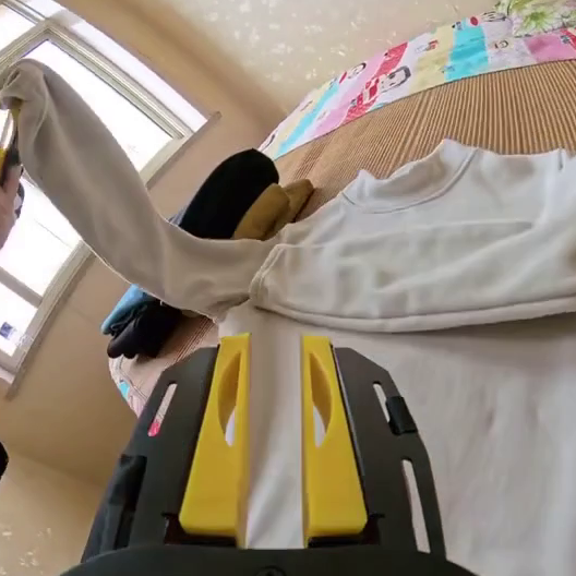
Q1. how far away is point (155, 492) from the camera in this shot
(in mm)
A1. 55 mm

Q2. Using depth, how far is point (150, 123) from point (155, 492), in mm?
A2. 2175 mm

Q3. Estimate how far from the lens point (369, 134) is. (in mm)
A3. 690 mm

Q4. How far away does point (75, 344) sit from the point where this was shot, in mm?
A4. 1440 mm

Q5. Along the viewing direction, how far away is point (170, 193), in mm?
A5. 1669 mm

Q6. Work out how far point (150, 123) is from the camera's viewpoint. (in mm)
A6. 1724 mm

